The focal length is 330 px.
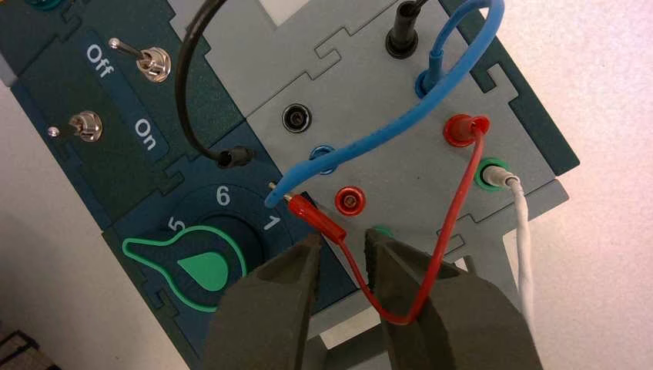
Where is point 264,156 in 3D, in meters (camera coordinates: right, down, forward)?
(-0.029, -0.013, 0.158)

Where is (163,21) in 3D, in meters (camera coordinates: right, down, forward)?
(-0.079, -0.080, 0.160)

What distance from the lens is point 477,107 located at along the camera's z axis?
0.136 metres

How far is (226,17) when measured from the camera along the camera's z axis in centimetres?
15.3

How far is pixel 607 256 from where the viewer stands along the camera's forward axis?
0.210 meters

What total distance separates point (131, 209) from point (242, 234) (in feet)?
0.232

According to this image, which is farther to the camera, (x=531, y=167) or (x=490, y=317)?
(x=531, y=167)

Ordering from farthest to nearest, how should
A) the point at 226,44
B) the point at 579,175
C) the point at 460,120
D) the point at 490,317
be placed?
the point at 579,175, the point at 226,44, the point at 460,120, the point at 490,317

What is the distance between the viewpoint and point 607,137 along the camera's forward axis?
0.661ft

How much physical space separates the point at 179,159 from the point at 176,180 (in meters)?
0.011

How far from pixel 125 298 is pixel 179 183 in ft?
0.632

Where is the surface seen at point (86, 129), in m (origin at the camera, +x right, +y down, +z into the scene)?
(-0.124, -0.028, 0.170)

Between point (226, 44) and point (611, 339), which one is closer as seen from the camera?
point (226, 44)

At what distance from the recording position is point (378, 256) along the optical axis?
4.54 inches

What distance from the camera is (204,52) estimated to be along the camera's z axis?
0.158 m

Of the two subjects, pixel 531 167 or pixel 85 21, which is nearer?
pixel 531 167

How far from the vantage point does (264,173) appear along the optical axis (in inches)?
6.26

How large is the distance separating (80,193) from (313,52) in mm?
151

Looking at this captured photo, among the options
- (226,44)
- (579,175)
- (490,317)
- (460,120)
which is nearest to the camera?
(490,317)

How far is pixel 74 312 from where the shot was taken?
0.308 m

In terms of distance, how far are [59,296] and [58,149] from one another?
0.678 ft

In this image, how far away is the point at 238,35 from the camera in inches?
6.04

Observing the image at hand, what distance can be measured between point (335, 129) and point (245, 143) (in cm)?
4.5
